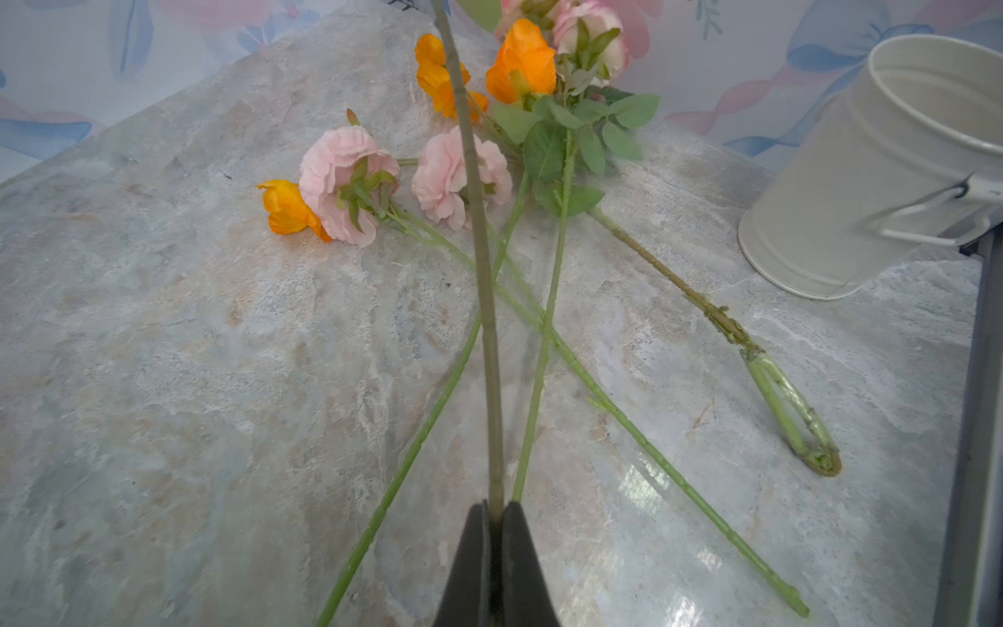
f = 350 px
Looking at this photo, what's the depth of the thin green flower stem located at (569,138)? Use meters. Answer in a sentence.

From the viewpoint of this photo, the thin green flower stem located at (569,138) is 0.281 m away.

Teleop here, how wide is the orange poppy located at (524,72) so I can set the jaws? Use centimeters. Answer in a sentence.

The span of the orange poppy located at (524,72) from edge to edge is 5.5 cm.

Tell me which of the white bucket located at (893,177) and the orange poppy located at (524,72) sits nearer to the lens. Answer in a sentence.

Between the white bucket located at (893,177) and the orange poppy located at (524,72), the one that comes first in depth is the white bucket.

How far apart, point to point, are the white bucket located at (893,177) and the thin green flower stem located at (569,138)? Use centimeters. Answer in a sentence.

In the real scene, the white bucket located at (893,177) and the thin green flower stem located at (569,138) are separated by 18.9 cm, point to point.

